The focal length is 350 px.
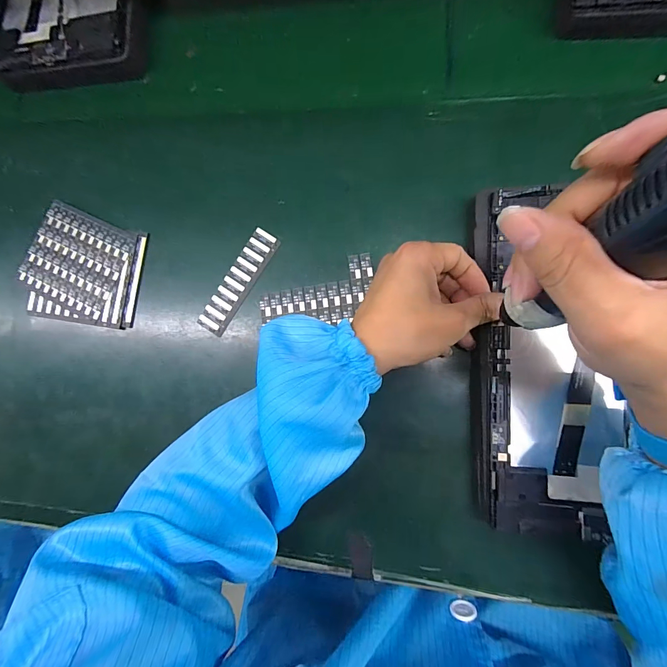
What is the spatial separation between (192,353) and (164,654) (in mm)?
203

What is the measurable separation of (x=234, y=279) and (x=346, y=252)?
101 millimetres

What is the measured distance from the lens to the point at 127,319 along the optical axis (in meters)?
0.325

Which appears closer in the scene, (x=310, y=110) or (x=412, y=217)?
(x=412, y=217)

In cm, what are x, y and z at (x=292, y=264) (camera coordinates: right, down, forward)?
(-3.6, -6.1, 30.8)

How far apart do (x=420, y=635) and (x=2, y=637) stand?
262mm

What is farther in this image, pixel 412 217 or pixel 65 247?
pixel 65 247

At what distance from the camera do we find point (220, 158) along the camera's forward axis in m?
0.329

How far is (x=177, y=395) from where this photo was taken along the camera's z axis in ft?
1.034

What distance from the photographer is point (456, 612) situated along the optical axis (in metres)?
0.277

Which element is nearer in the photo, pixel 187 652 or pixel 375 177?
pixel 187 652

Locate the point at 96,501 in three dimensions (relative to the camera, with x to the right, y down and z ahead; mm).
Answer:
(-211, 150, 313)

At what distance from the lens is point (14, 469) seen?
0.331 metres

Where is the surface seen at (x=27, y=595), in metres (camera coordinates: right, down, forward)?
(-0.178, 0.152, 0.205)

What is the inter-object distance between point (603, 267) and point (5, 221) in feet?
1.659

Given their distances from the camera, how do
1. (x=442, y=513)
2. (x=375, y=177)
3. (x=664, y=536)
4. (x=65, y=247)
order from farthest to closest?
1. (x=65, y=247)
2. (x=375, y=177)
3. (x=442, y=513)
4. (x=664, y=536)

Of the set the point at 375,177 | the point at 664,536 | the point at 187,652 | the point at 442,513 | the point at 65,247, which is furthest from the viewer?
the point at 65,247

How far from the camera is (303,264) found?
30.5cm

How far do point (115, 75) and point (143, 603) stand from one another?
1.482 ft

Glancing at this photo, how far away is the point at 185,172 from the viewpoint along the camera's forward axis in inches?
12.93

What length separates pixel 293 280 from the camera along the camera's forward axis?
0.307 meters

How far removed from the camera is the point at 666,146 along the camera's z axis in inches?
4.17

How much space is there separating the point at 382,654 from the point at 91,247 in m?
0.414
